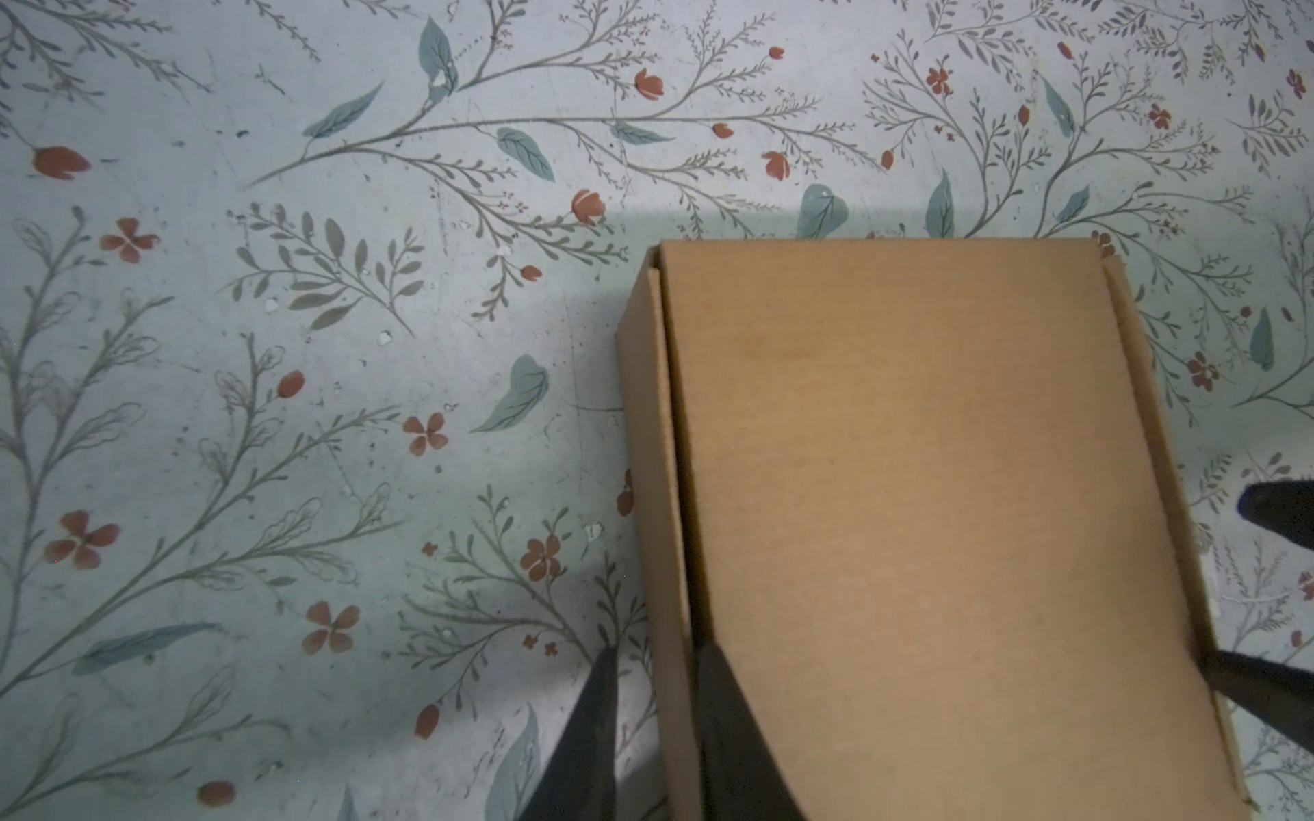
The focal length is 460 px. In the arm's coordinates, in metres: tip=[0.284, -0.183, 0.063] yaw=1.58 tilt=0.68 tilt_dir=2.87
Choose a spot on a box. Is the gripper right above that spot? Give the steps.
Box: pixel (914, 525)
Going straight down, the gripper lands at: (616, 617)
Offset right in the image ≈ 0.063 m
Offset up in the image ≈ 0.027 m
Image right, in the arm's axes = (cos(yaw), sin(yaw)) = (cos(1.58), sin(1.58)) = (-0.009, 1.000)
Image up, in the arm's axes = (-sin(yaw), cos(yaw)) = (-1.000, -0.009)
Move = offset right * image right + offset up * image up = 0.063 * (-0.009, 1.000) + 0.027 * (-1.000, -0.009) = (-0.028, 0.063) m
Goal = tip + move = (0.284, -0.183) + (-0.028, 0.063) = (0.256, -0.120) m
Distance to move = sqrt((-0.028)^2 + 0.063^2) = 0.069 m
Lined up (within 0.02 m)? 0.069 >= 0.02, so no
